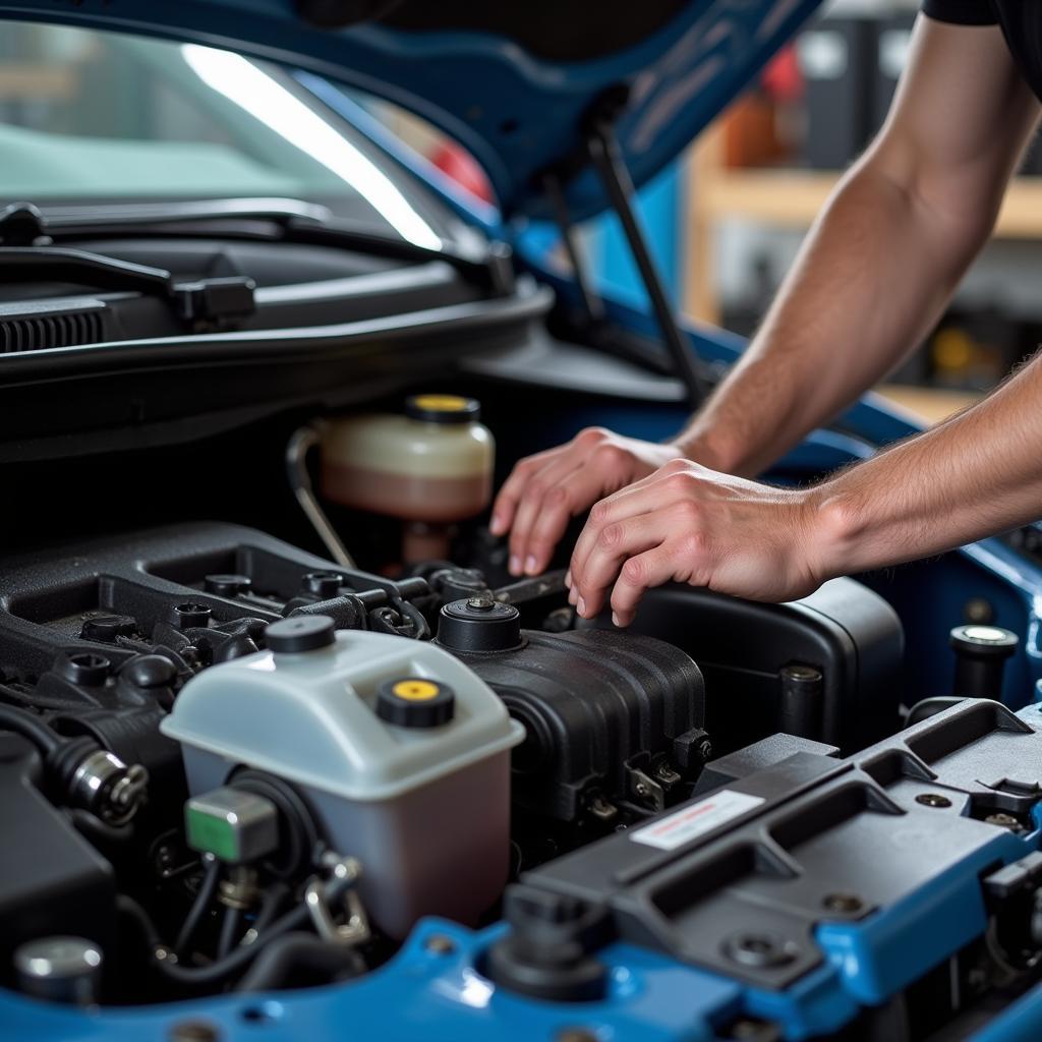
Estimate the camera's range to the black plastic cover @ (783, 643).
I'd say 5.1 feet.
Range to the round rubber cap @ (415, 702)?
Somewhere near 4.1 feet.
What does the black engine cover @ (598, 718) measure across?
Somewhere near 0.5 feet.
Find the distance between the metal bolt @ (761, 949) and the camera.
I'd estimate 3.8 feet.
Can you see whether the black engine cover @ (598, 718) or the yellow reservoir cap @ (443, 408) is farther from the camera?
Looks like the yellow reservoir cap.
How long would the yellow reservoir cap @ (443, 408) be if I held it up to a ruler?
close to 0.2 feet
